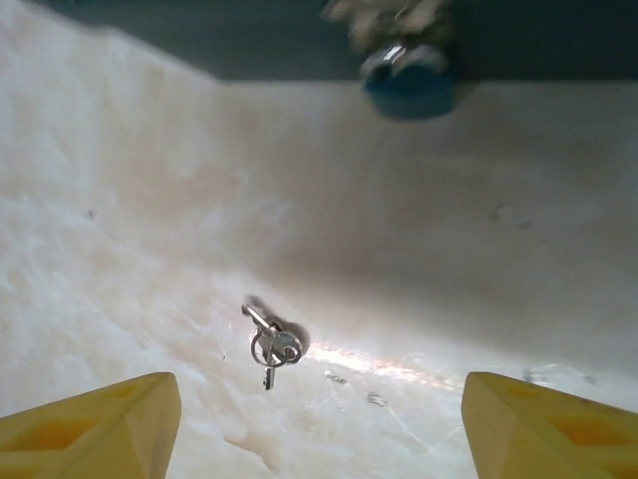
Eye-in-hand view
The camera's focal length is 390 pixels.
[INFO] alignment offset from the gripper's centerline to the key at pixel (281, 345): left 1.5 cm, then down 3.1 cm
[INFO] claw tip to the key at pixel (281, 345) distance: 6.3 cm
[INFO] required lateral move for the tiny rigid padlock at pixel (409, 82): right
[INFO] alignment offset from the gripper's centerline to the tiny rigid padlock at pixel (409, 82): right 2.3 cm, then up 6.6 cm
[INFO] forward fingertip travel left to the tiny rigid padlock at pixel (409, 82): 4.1 cm
